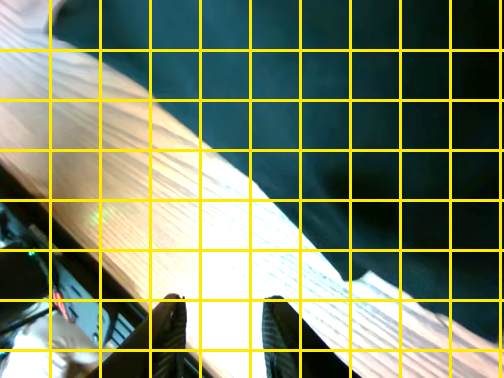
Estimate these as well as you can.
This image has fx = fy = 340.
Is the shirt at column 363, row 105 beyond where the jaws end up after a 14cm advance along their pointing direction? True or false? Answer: False
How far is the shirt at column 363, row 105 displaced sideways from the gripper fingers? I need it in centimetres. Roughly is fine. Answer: Right 6cm
